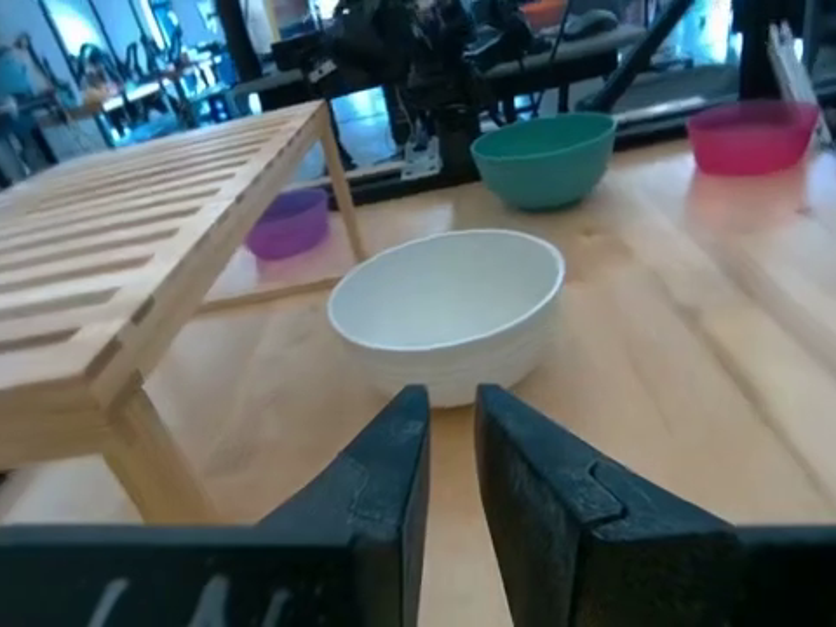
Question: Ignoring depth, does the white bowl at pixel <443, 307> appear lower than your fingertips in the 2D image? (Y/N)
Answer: N

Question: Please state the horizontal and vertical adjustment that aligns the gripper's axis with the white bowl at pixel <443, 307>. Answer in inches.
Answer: 0.6 in right, 3.0 in down

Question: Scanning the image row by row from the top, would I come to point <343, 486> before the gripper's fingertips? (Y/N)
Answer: N

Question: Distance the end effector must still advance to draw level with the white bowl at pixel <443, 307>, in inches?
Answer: Around 11.3 in

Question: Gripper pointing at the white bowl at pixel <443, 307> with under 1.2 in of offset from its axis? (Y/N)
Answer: N

